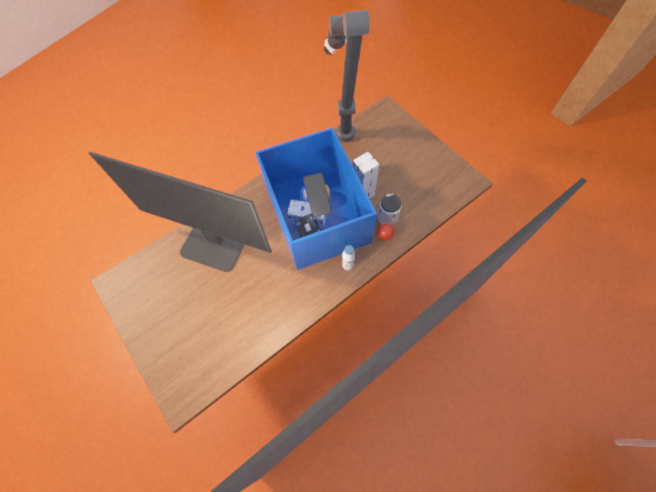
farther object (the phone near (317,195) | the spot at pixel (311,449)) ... The spot at pixel (311,449).
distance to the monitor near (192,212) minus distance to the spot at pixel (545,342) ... -3 ft.
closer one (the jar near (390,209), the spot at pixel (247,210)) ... The spot at pixel (247,210).
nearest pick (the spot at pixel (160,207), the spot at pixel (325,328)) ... The spot at pixel (160,207).
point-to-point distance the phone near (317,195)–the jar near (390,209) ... 1 ft.
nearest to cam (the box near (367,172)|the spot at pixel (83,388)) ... The box near (367,172).
